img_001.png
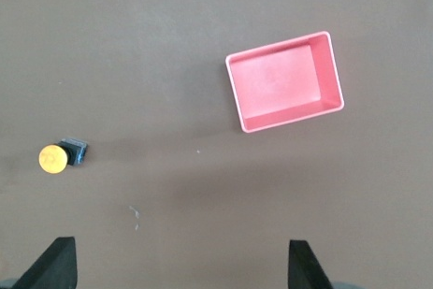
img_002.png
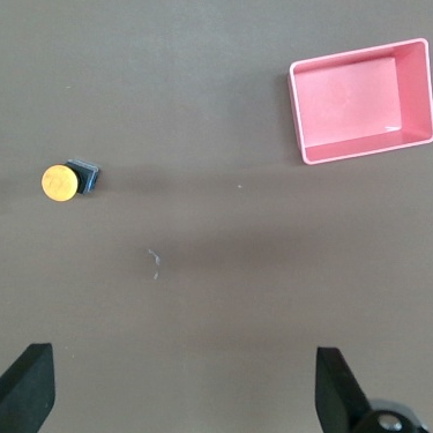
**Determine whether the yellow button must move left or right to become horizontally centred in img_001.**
right

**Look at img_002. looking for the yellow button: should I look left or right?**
left

